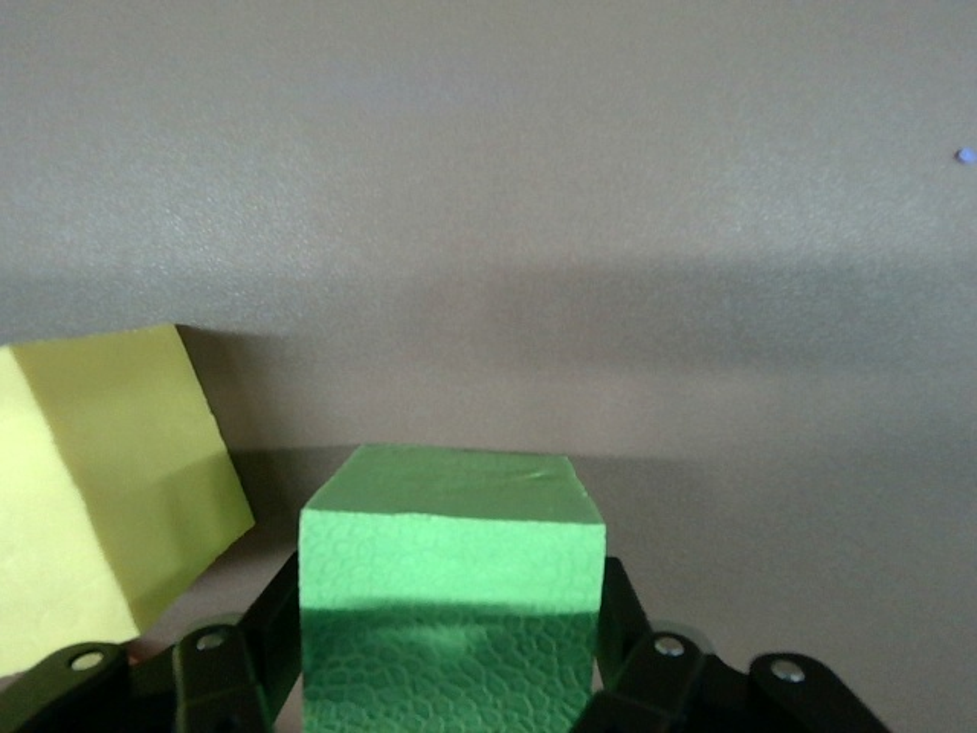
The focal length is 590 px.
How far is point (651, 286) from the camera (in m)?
0.17
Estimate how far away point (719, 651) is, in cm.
18.3
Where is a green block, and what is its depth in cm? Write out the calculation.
Position in the image: (452, 564)
Edge pixels: (299, 589), (600, 589)
Apparent span = 600 − 299 = 301 px
Actual span ≈ 6.0 cm
Distance from the camera = focal length × actual span ÷ apparent span = 590 × 6.0 ÷ 301 = 11.8 cm
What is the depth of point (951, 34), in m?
0.15
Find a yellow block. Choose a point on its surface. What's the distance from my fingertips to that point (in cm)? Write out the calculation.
Where the fingertips would meet: pixel (456, 596), depth ≈ 16.4 cm
Yellow block: pixel (124, 500), depth ≈ 12.9 cm
Forward = object depth − fingertip depth = 12.9 − 16.4 = -3.5 cm
Right of the fingertips ≈ -7.1 cm
Down from the fingertips ≈ -3.4 cm
Distance = √(forward² + right² + down²) = √((-3.5)² + (-7.1)² + (-3.4)²) = 8.6 cm
